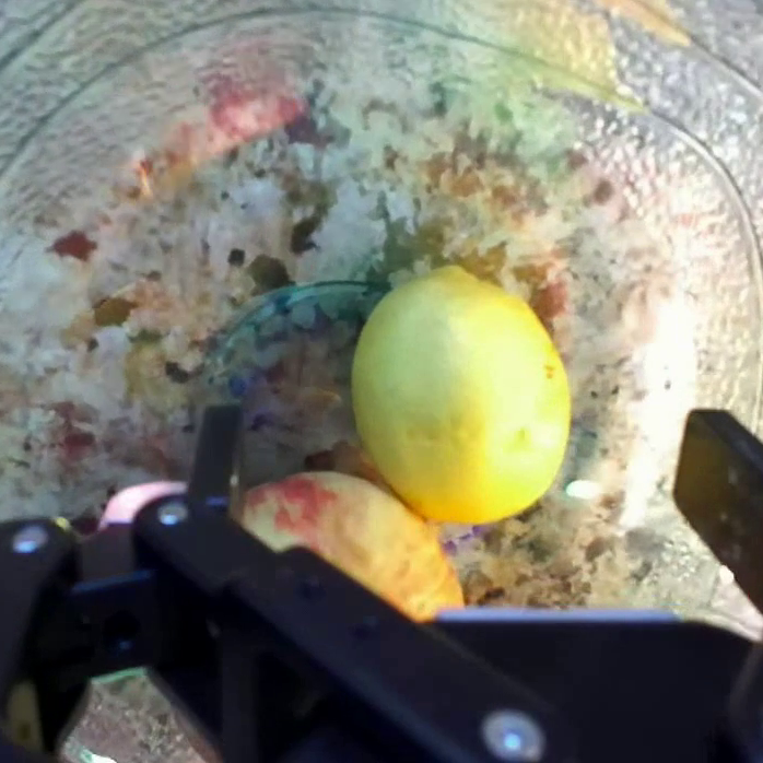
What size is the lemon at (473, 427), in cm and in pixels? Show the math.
True size ≈ 6.7 cm
Opposite edges: (408, 282), (512, 515)
Size in the image = sqrt((512 - 408)^2 + (515 - 282)^2) = 255 px
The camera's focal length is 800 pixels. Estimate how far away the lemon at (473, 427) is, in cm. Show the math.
Distance = focal length * true size / size in the image = 800 * 6.7 / 255 = 21.0 cm
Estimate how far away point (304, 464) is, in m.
0.258
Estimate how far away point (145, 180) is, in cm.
22.8
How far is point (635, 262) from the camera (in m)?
0.251
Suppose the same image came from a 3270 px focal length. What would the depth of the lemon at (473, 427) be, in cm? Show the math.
Distance = focal length * true size / size in the image = 3270 * 6.7 / 255 = 85.9 cm
